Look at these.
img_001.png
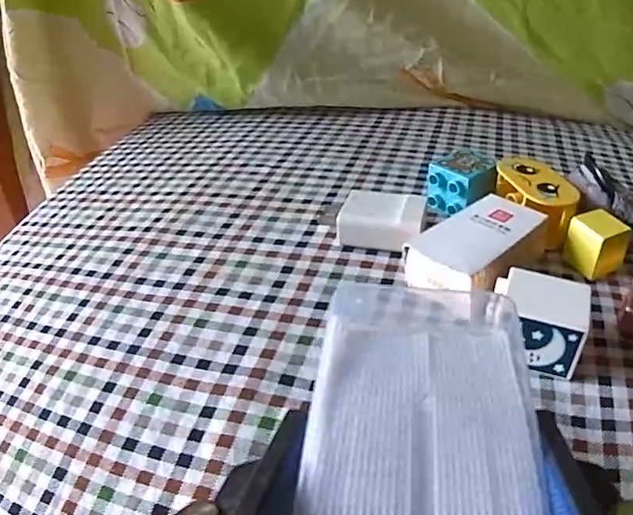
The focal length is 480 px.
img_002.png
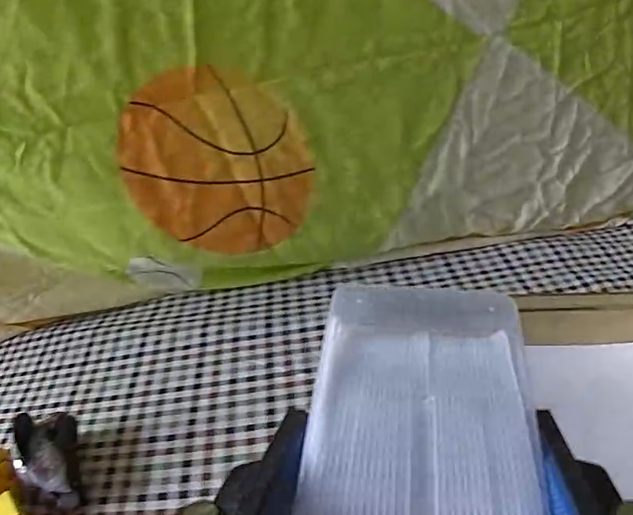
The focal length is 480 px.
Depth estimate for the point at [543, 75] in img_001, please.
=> about 15.9 inches
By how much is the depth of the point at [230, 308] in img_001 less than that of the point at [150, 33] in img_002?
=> 2.8 inches
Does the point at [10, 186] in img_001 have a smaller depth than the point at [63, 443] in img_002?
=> no
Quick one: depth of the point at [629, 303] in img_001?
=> about 7.8 inches
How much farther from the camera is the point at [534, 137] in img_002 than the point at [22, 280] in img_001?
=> 4.9 inches
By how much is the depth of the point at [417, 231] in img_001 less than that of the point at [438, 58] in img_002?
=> 4.3 inches
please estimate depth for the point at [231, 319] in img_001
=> about 9.4 inches
